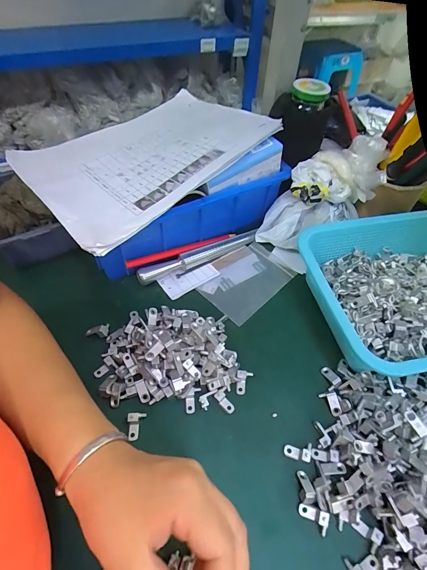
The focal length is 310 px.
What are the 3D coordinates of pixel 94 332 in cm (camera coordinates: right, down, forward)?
(-13.6, 5.5, 35.6)

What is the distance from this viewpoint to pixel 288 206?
43.2 cm

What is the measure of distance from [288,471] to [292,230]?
28.6cm

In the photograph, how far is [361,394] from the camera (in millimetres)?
315

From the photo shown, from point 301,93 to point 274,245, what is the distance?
7.55 inches

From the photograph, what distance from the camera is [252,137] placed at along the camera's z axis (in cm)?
39.7

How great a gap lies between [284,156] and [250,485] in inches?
15.16

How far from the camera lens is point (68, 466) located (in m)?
0.208

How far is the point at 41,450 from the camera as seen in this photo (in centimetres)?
21.3

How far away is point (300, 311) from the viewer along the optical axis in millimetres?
394

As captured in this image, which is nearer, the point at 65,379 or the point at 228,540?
the point at 228,540

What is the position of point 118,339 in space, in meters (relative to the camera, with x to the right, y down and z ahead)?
(-0.107, 0.062, 0.350)

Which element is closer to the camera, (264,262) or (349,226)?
(349,226)

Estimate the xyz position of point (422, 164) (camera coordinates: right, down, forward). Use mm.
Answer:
(256, -148, 383)

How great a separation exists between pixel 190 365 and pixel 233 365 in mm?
48

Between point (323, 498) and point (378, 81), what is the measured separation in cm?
232.3

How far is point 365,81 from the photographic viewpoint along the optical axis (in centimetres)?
186.1

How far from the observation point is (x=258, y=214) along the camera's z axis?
459 mm

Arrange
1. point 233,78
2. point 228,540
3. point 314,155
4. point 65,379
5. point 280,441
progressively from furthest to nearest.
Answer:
point 233,78
point 314,155
point 280,441
point 65,379
point 228,540

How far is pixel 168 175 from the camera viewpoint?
1.268 ft

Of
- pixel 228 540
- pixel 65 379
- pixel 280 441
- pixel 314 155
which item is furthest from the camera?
pixel 314 155

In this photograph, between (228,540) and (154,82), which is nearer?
(228,540)

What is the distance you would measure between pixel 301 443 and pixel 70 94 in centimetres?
273.3
